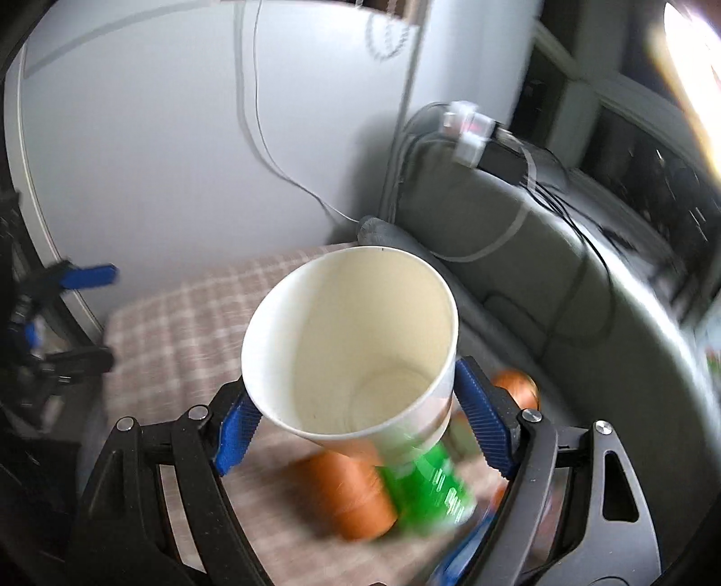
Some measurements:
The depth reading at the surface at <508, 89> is seventeen inches.
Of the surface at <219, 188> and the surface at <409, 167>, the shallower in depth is the surface at <219, 188>.
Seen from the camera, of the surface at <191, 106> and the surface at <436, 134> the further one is the surface at <436, 134>.
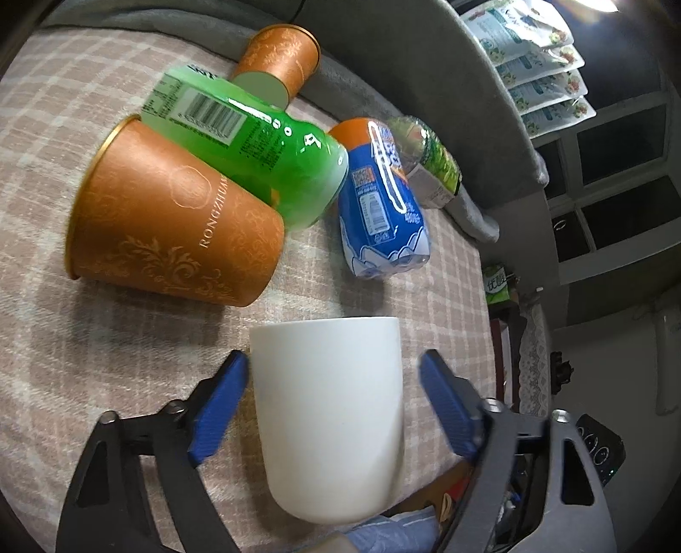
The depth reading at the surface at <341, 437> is three inches.
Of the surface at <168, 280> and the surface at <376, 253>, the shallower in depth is the surface at <168, 280>.
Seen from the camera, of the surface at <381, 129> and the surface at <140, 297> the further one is the surface at <381, 129>.
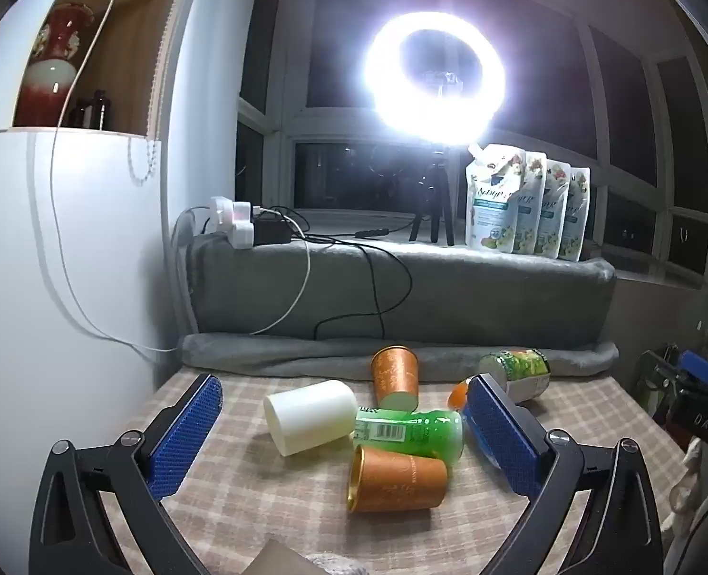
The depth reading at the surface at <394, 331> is eighteen inches.
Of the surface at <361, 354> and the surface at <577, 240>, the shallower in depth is the surface at <361, 354>.
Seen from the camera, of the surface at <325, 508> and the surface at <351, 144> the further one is the surface at <351, 144>.
